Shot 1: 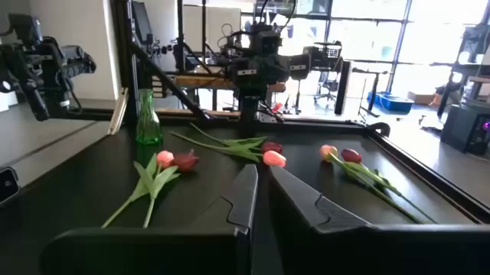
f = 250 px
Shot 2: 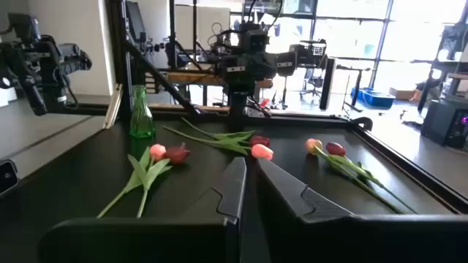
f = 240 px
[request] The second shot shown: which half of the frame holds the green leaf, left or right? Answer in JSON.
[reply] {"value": "left"}
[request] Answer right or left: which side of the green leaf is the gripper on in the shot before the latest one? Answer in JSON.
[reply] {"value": "right"}
